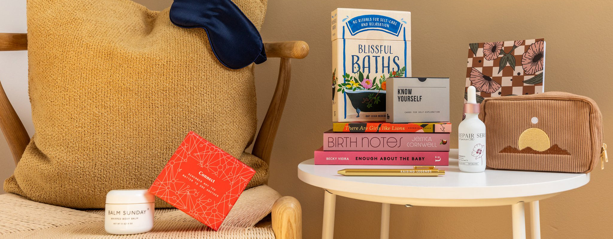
A ruler laid along the tan corduroy pouch at pixel (544, 132) would read about 179 mm.
The distance from the camera to the tan corduroy pouch at pixel (544, 132) comes out to 683 mm.
In reality, the gold pen at pixel (394, 171) is 9 mm wide.
Based on the photo, the length of the magenta book at pixel (381, 157) is estimated at 222 mm.
Side to side, the width of the red square box at pixel (201, 180) is about 113 mm.
